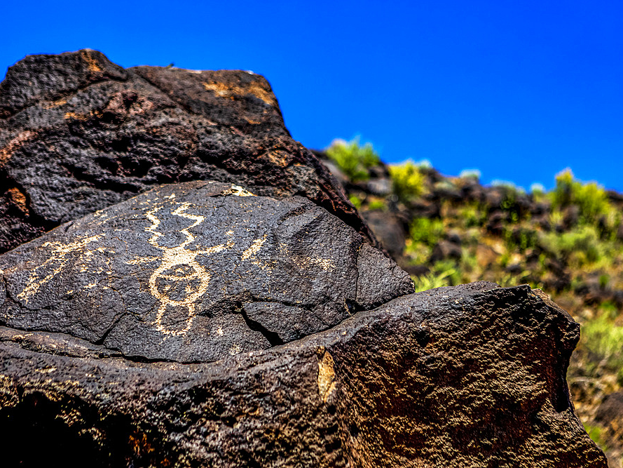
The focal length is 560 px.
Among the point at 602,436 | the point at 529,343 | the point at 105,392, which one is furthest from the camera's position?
the point at 602,436

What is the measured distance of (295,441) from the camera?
193 cm

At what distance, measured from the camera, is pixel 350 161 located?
496 inches

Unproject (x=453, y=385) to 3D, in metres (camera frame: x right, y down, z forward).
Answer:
(0.58, 0.62, 2.28)

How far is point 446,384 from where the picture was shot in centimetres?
227

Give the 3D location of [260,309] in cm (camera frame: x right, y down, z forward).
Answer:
(-21, 31, 234)

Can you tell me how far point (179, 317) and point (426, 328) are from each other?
1.01 metres

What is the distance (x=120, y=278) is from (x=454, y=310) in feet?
4.69

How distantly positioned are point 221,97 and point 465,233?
7.19m

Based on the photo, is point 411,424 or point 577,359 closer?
point 411,424

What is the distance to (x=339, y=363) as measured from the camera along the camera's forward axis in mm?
2095

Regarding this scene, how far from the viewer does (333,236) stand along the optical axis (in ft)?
8.99

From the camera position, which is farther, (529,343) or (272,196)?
(272,196)

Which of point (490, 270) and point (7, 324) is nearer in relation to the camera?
point (7, 324)

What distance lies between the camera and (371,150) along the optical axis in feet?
45.2

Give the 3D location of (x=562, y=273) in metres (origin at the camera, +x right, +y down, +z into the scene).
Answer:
(3.51, 0.55, 7.83)

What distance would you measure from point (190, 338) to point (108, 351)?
0.32 m

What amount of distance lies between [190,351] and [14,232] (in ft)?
4.75

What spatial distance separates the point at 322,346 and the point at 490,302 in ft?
2.46

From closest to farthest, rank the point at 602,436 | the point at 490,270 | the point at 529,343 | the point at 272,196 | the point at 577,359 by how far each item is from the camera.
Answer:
the point at 529,343 < the point at 272,196 < the point at 602,436 < the point at 577,359 < the point at 490,270

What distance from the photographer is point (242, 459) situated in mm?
1898

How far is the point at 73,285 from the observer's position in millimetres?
2465

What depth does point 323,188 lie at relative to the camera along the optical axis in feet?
10.6
